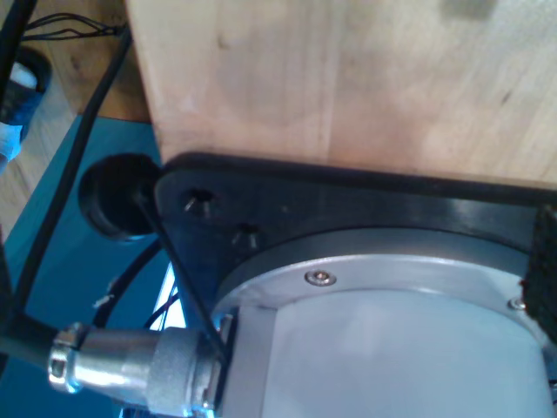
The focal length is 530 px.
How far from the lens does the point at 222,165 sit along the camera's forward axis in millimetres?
122

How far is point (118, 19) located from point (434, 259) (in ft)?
2.792

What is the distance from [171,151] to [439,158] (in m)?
0.061

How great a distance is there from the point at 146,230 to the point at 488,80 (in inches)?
3.52

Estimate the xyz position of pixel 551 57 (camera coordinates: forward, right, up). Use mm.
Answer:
(93, 48, 27)

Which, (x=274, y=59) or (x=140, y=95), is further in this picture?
(x=140, y=95)

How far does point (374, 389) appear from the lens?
0.121 meters

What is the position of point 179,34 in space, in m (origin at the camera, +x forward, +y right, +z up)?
(0.101, -0.018, 0.034)

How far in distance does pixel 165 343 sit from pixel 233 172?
0.178 ft

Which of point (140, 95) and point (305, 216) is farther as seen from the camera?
point (140, 95)

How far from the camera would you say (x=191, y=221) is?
0.447 feet

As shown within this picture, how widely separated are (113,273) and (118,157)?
0.732 meters

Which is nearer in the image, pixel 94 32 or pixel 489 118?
pixel 489 118

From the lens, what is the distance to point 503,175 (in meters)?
0.116

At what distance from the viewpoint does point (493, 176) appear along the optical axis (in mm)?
117

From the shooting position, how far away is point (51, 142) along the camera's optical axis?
108.2 cm

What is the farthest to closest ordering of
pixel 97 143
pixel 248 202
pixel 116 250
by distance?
pixel 97 143 → pixel 116 250 → pixel 248 202

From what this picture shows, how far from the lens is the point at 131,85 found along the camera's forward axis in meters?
0.968

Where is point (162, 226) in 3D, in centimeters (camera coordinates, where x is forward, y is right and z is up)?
(13.6, -2.9, -0.4)

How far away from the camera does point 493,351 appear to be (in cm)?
12.8

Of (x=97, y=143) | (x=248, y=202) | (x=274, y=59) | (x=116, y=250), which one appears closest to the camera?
(x=274, y=59)

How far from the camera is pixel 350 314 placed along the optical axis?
0.131 metres

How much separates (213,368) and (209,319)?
0.044 feet
